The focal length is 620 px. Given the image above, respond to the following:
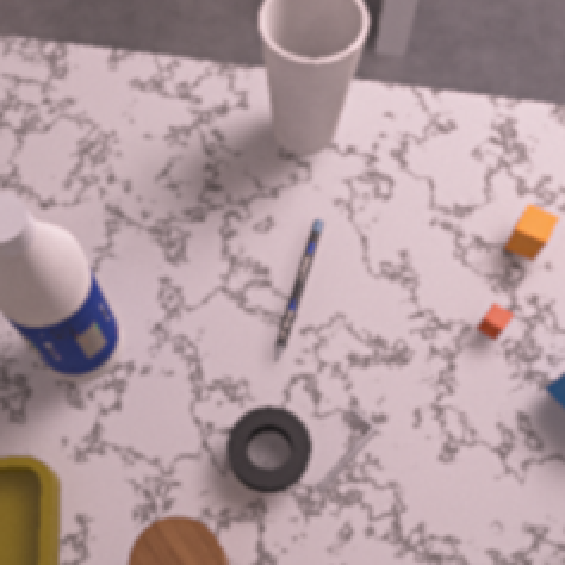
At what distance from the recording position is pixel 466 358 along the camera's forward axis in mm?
477

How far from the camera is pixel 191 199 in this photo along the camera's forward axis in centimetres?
54.4

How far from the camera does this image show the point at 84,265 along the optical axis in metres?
0.384

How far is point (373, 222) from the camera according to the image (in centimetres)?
53.6

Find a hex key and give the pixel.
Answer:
(354, 449)

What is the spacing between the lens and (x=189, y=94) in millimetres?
599

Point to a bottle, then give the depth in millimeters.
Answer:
[46, 289], 361 millimeters

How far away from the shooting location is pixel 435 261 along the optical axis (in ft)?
1.704

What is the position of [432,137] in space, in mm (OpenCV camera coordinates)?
(128, -117, 581)

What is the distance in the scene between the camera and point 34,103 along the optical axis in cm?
59.0

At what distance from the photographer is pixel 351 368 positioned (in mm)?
470
